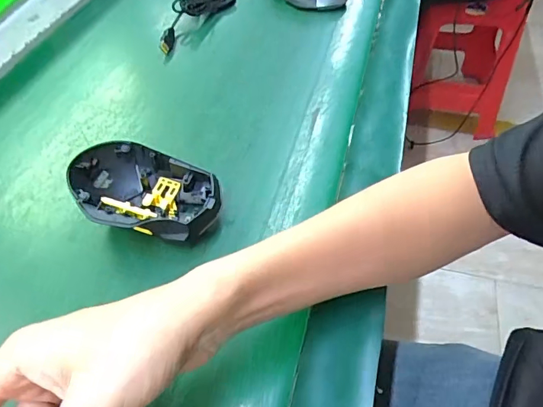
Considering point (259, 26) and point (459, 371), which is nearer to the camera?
point (459, 371)

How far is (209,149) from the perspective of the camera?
43.8 cm

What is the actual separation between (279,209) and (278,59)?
263 mm

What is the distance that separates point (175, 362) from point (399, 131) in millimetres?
316

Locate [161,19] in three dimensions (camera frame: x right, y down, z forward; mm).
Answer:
(-193, -323, 791)

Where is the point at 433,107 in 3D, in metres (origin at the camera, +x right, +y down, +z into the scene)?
(0.517, -0.307, 1.386)

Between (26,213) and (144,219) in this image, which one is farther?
(26,213)

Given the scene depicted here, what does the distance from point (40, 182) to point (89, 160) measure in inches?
2.70

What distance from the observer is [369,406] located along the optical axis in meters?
0.270

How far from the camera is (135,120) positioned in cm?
45.8

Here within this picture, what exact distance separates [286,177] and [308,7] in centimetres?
30.8

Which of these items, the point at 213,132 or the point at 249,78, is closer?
the point at 213,132

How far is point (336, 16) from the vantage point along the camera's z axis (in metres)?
0.591

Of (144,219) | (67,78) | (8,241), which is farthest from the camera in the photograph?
(67,78)

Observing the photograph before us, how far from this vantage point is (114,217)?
336 mm

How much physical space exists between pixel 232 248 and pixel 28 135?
9.44 inches

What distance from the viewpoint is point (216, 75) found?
1.755 ft

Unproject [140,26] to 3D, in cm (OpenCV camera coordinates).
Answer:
(-23.0, -31.2, 79.2)

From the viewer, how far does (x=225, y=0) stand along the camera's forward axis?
2.008ft

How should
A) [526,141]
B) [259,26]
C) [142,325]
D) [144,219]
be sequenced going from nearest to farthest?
[142,325]
[526,141]
[144,219]
[259,26]

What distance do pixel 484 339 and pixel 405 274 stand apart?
91.3 cm

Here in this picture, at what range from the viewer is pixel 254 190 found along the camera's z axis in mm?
399

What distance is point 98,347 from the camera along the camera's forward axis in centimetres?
20.6
